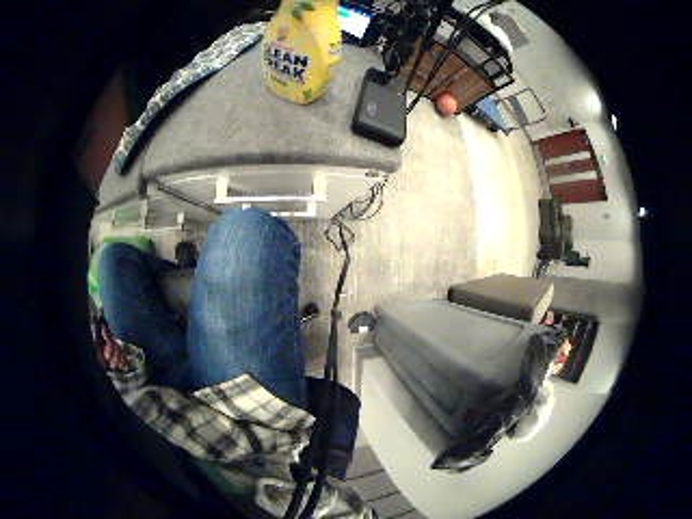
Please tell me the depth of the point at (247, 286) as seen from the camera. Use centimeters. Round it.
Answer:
16
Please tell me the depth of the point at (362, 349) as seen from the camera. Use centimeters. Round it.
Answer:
78
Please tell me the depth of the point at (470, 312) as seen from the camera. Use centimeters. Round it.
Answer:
60
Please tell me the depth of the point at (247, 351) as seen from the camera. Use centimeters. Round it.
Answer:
14
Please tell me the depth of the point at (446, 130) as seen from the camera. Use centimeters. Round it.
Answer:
99
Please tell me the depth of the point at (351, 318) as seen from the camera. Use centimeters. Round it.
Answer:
79
